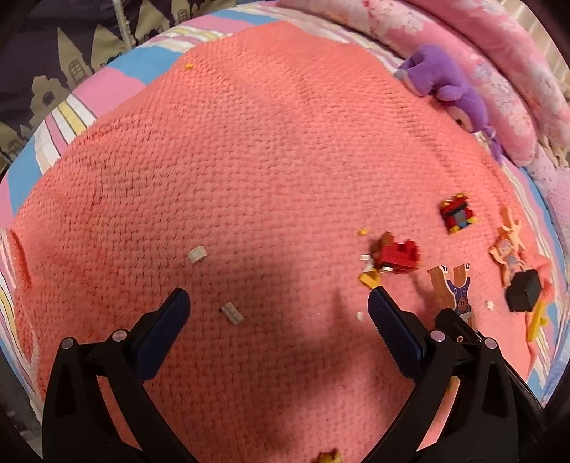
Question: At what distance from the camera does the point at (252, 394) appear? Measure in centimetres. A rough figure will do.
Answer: 12 centimetres

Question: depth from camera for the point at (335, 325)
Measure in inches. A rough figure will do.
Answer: 6 inches

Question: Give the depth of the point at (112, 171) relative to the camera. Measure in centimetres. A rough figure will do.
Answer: 14 centimetres

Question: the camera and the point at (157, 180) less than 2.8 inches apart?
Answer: Nope

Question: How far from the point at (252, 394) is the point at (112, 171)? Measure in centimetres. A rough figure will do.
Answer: 20 centimetres

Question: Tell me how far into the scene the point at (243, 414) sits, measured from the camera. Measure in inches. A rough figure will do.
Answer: 4 inches

